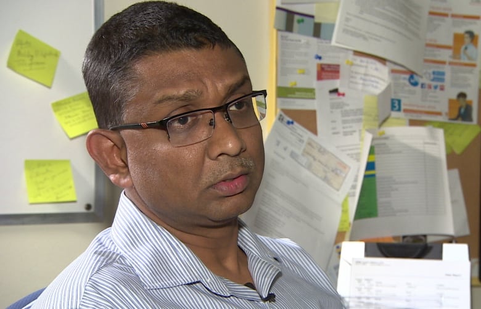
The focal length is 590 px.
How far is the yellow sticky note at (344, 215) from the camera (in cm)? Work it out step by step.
Edge pixels: (348, 195), (342, 231)
Real size: about 10.0 cm
Size in the image = sqrt((348 - 342)^2 + (231 - 195)^2) = 36 px
Depth = focal length * real size / size in the image = 590 * 10.0 / 36 = 163.9 cm
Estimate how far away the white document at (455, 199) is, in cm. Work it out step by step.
Edge pixels: (448, 170), (458, 236)
Real size: about 20.1 cm
Size in the image = sqrt((458 - 448)^2 + (236 - 170)^2) = 67 px
Depth = focal length * real size / size in the image = 590 * 20.1 / 67 = 177.0 cm
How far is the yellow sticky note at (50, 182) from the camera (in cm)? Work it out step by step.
Edge pixels: (25, 182), (74, 182)
Real size: about 11.6 cm
Size in the image = 74 - 25 = 49 px
Depth = focal length * real size / size in the image = 590 * 11.6 / 49 = 139.7 cm
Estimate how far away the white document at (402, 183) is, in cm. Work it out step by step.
Edge pixels: (401, 126), (401, 236)
Real size: about 31.2 cm
Size in the image = 236 - 126 = 110 px
Depth = focal length * real size / size in the image = 590 * 31.2 / 110 = 167.3 cm
